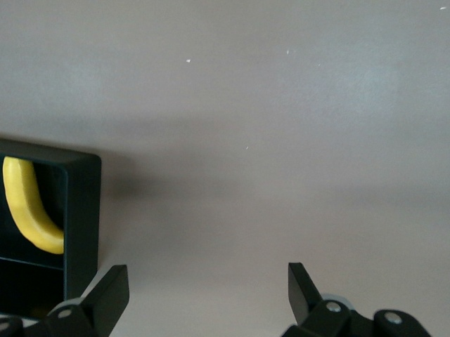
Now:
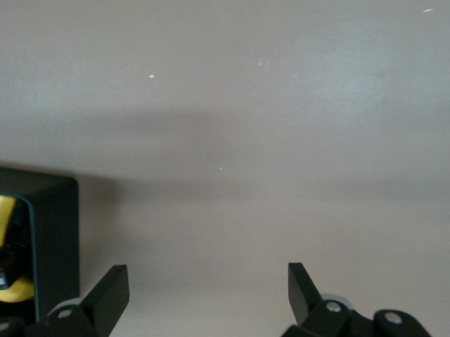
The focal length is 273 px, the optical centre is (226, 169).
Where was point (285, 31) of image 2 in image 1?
[312, 23]
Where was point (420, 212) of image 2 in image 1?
[428, 194]
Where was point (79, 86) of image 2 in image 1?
[122, 68]
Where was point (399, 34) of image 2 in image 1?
[415, 29]
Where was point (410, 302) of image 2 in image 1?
[416, 279]
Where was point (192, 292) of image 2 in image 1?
[213, 263]
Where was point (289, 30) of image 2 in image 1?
[315, 23]
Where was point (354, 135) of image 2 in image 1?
[370, 121]
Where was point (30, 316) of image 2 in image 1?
[64, 280]
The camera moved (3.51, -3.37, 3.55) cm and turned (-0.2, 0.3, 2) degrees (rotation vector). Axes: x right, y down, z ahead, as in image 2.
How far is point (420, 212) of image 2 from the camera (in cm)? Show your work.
Match in image 1: (428, 194)
Lens distortion: small
Without the rotation = (428, 194) rotated by (0.2, -0.3, -2) degrees = (426, 186)
Parallax in y = 186 − 212 = -26 px
Pixels from centre = 186 − 169 = 17 px
Depth = (focal length × move down − pixels from centre × move ahead) ÷ parallax = (273 × (-3.37) − 17 × 3.55) ÷ (-26) = (-920.01 − 60.35) ÷ (-26) = -980.36 ÷ (-26) = 37.7 cm
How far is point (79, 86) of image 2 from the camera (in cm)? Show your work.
Match in image 1: (122, 68)
Lens distortion: small
Without the rotation = (122, 68) rotated by (0.2, -0.3, -2) degrees = (117, 70)
Parallax in x = 117 − 79 = 38 px
Pixels from centre = 117 − 226 = -109 px
Depth = (focal length × move right − pixels from centre × move ahead) ÷ parallax = (273 × 3.51 − (-109) × 3.55) ÷ 38 = (958.23 − (-386.95)) ÷ 38 = 1345.18 ÷ 38 = 35.4 cm
